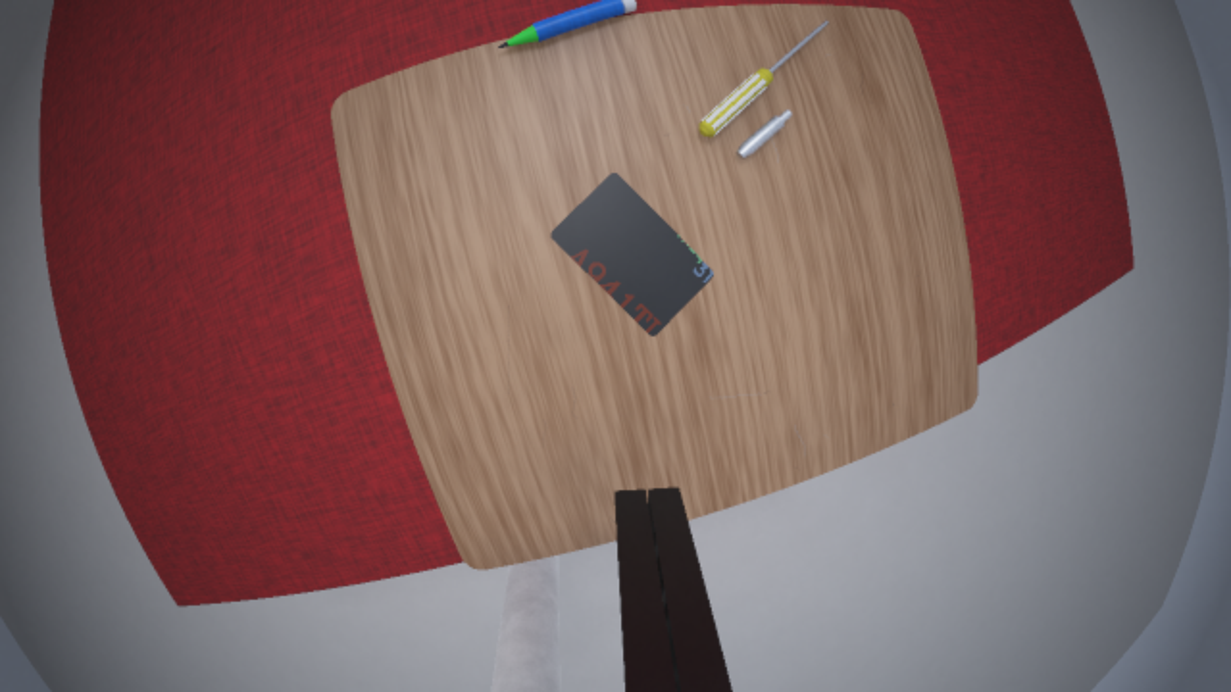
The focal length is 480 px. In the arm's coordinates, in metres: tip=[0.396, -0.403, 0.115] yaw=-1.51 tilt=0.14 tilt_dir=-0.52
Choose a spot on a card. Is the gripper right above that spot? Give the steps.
Card: at (631, 254)
Spot straight below the gripper: (605, 386)
Error right in the image ≈ 0.019 m
Error up in the image ≈ 0.077 m
Image right, in the arm's axes = (cos(yaw), sin(yaw)) = (cos(-1.51), sin(-1.51)) = (0.061, -0.998)
Image up, in the arm's axes = (-sin(yaw), cos(yaw)) = (0.998, 0.061)
Move = error right · image right + error up · image up = 0.019 · (0.061, -0.998) + 0.077 · (0.998, 0.061) = (0.078, -0.014) m
Goal = tip + move = (0.396, -0.403) + (0.078, -0.014) = (0.474, -0.417) m
Length of the move = √(0.078² + (-0.014)²) = 0.079 m
Lined up (within 0.02 m)? 0.079 ≥ 0.02, so no
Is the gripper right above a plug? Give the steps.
Plug: at (762, 135)
Spot straight below the gripper: (605, 386)
Error right in the image ≈ 0.101 m
Error up in the image ≈ 0.149 m
Image right, in the arm's axes = (cos(yaw), sin(yaw)) = (cos(-1.51), sin(-1.51)) = (0.061, -0.998)
Image up, in the arm's axes = (-sin(yaw), cos(yaw)) = (0.998, 0.061)
Move = error right · image right + error up · image up = 0.101 · (0.061, -0.998) + 0.149 · (0.998, 0.061) = (0.155, -0.092) m
Goal = tip + move = (0.396, -0.403) + (0.155, -0.092) = (0.551, -0.495) m
Length of the move = √(0.155² + (-0.092)²) = 0.180 m
Lined up (within 0.02 m)? 0.180 ≥ 0.02, so no
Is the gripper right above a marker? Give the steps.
Marker: at (572, 20)
Spot straight below the gripper: (605, 386)
Error right in the image ≈ -0.012 m
Error up in the image ≈ 0.221 m
Image right, in the arm's axes = (cos(yaw), sin(yaw)) = (cos(-1.51), sin(-1.51)) = (0.061, -0.998)
Image up, in the arm's axes = (-sin(yaw), cos(yaw)) = (0.998, 0.061)
Move = error right · image right + error up · image up = -0.012 · (0.061, -0.998) + 0.221 · (0.998, 0.061) = (0.220, 0.025) m
Goal = tip + move = (0.396, -0.403) + (0.220, 0.025) = (0.616, -0.378) m
Length of the move = √(0.220² + 0.025²) = 0.221 m
Lined up (within 0.02 m)? 0.221 ≥ 0.02, so no
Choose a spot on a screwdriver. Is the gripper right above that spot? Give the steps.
Screwdriver: at (745, 93)
Spot straight below the gripper: (605, 386)
Error right in the image ≈ 0.091 m
Error up in the image ≈ 0.175 m
Image right, in the arm's axes = (cos(yaw), sin(yaw)) = (cos(-1.51), sin(-1.51)) = (0.061, -0.998)
Image up, in the arm's axes = (-sin(yaw), cos(yaw)) = (0.998, 0.061)
Move = error right · image right + error up · image up = 0.091 · (0.061, -0.998) + 0.175 · (0.998, 0.061) = (0.180, -0.080) m
Goal = tip + move = (0.396, -0.403) + (0.180, -0.080) = (0.576, -0.483) m
Length of the move = √(0.180² + (-0.080)²) = 0.197 m
Lined up (within 0.02 m)? 0.197 ≥ 0.02, so no
